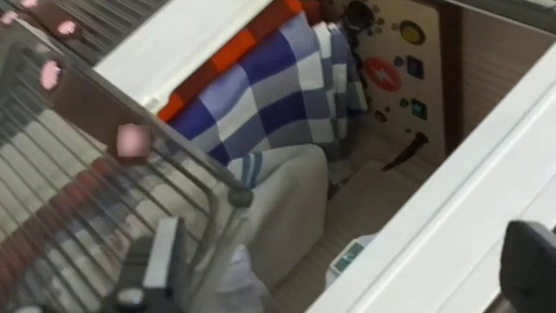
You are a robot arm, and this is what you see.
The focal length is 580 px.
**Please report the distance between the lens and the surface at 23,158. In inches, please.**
16.4 inches.

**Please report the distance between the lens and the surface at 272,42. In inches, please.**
19.0 inches.

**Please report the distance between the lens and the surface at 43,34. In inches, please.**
19.8 inches.

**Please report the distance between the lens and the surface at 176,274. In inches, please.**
5.0 inches.

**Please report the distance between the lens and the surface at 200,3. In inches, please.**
18.5 inches.

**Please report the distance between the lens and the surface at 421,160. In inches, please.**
24.5 inches.

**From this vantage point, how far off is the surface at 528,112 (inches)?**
12.3 inches.

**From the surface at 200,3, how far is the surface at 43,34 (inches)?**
5.9 inches.

